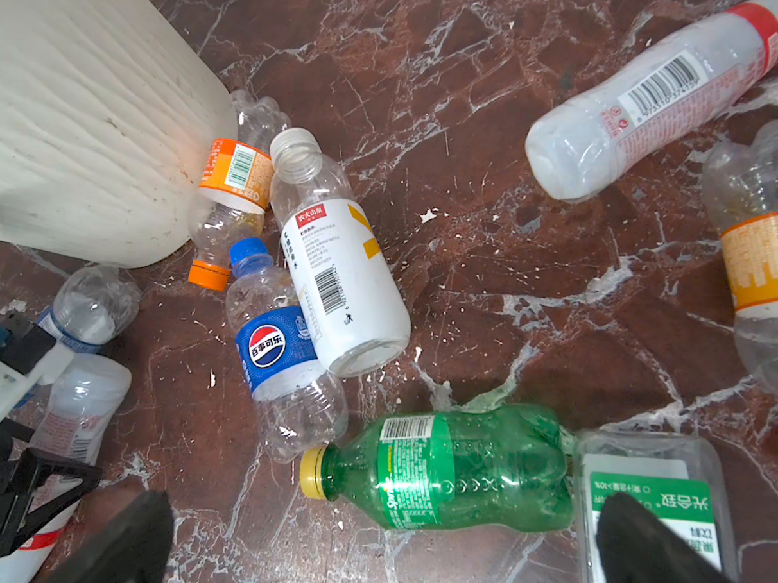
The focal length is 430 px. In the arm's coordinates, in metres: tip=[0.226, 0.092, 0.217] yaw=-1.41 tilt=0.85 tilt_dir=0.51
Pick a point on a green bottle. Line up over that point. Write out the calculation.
Green bottle: pixel (451, 462)
Spot straight below the gripper: (488, 455)
Error right in the picture ≈ -0.019 m
Error up in the picture ≈ -0.004 m
Picture right, in the arm's axes = (cos(yaw), sin(yaw)) = (cos(-1.41), sin(-1.41)) = (0.160, -0.987)
Picture up, in the arm's axes = (-sin(yaw), cos(yaw)) = (0.987, 0.160)
Move = error right * picture right + error up * picture up = -0.019 * (0.160, -0.987) + (-0.004) * (0.987, 0.160) = (-0.007, 0.018) m
Target = tip + move = (0.226, 0.092) + (-0.007, 0.018) = (0.219, 0.110) m
Distance to move = sqrt((-0.007)^2 + 0.018^2) = 0.019 m
Lined up before moving (within 0.02 m)? 0.019 < 0.02, so yes
